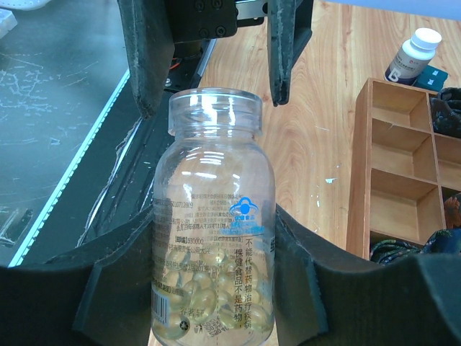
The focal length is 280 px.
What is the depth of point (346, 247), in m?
0.337
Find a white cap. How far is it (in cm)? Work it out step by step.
Position in the image: (426, 39)
Edges: (415, 33), (438, 44)
Apparent size = √((438 - 415)² + (44 - 33)²) = 25 px
Actual size ≈ 3.7 cm
Depth = focal length × actual size / apparent size = 280 × 3.7 / 25 = 41.4 cm
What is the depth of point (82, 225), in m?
0.337
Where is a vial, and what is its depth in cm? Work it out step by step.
Position in the image: (213, 184)
Edges: (153, 217), (274, 217)
Apparent size = 274 - 153 = 121 px
Actual size ≈ 4.4 cm
Depth = focal length × actual size / apparent size = 280 × 4.4 / 121 = 10.2 cm
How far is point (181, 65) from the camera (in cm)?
48.5
